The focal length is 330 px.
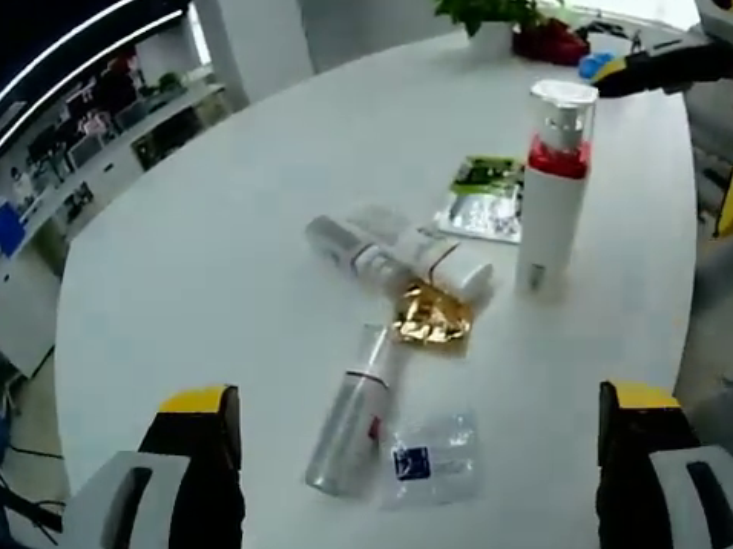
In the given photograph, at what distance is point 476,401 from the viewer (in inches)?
7.86

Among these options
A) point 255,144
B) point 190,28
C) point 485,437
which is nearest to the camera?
point 485,437

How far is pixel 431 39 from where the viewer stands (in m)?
1.19

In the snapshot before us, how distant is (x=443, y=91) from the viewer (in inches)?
23.89

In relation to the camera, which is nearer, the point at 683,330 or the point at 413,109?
the point at 683,330

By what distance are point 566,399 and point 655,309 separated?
11.9 centimetres

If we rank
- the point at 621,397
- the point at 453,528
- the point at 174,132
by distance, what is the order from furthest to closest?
1. the point at 174,132
2. the point at 453,528
3. the point at 621,397

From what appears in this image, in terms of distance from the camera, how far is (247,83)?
215.3cm

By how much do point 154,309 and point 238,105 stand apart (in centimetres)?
261.9

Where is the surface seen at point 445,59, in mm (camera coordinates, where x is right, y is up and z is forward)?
(231, 678, 841)

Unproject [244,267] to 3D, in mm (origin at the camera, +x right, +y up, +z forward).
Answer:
(-140, 6, 354)

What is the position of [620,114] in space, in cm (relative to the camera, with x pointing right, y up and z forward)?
(46.5, 29.4, 41.1)

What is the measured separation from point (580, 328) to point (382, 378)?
154mm

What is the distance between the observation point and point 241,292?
328mm

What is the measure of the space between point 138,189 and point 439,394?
888mm

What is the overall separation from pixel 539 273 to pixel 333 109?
0.61 m

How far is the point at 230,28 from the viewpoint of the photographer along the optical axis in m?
1.78

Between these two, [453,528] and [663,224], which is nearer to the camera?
[453,528]

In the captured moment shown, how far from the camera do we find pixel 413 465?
181mm

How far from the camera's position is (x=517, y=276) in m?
0.24

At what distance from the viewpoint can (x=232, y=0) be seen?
1639mm

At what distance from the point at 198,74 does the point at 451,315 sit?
4826mm

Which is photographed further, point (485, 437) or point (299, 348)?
point (299, 348)
